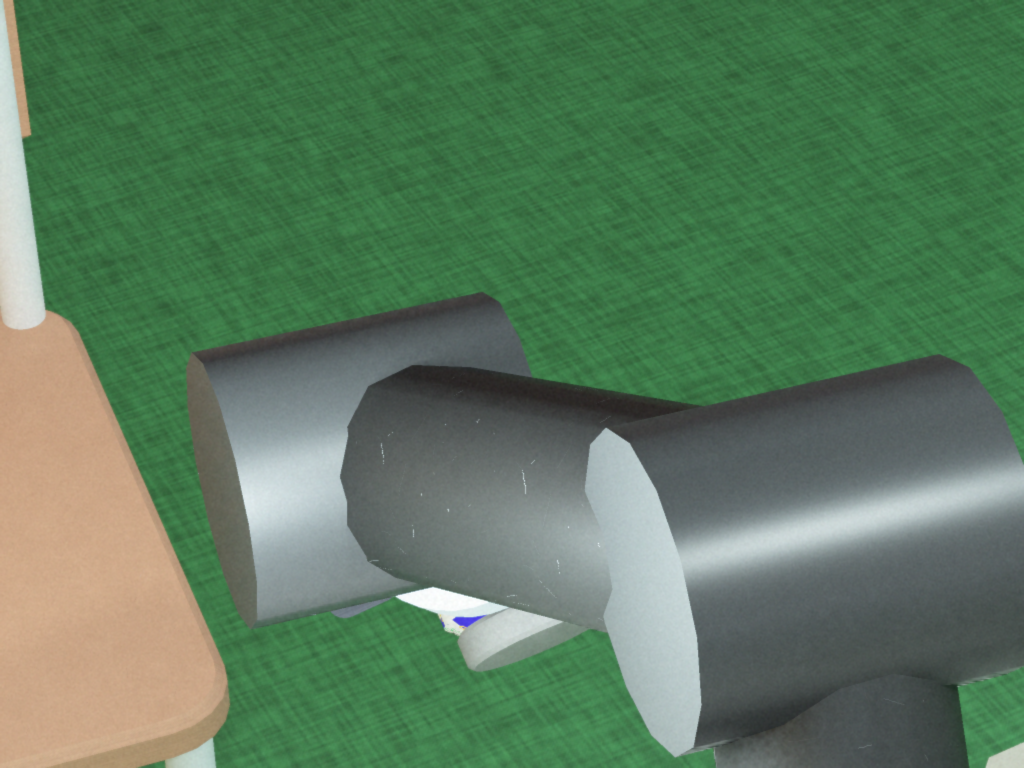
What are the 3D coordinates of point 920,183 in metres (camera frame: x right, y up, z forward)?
(0.386, 0.189, 2.906)

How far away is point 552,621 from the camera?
1210mm

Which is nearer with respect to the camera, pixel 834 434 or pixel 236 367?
pixel 834 434

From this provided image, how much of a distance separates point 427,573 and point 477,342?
83mm

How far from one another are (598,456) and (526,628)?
1.138 feet

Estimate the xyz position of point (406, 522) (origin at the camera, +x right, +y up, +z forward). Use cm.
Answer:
(-3.3, -4.3, 96.0)

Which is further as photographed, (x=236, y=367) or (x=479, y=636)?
(x=479, y=636)

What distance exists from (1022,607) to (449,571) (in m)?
0.196

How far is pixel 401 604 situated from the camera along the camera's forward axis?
2451 mm

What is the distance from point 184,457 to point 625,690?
0.466 metres

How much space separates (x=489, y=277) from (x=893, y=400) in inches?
76.96

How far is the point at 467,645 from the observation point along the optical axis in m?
1.226

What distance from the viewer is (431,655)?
2.403 m

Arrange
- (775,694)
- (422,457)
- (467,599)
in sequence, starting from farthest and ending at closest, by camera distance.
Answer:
1. (467,599)
2. (422,457)
3. (775,694)

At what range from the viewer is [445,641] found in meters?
2.416

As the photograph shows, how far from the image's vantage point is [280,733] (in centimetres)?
233.8

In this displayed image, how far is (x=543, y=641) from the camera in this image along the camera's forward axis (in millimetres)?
1241

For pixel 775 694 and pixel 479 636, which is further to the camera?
pixel 479 636

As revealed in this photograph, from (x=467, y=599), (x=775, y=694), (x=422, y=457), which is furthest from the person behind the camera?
(x=467, y=599)

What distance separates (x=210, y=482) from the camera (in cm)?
104.0

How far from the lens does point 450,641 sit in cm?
241.6

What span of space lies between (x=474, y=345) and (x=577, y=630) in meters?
0.275

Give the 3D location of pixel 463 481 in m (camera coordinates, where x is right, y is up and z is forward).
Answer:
(-0.015, -0.030, 0.936)
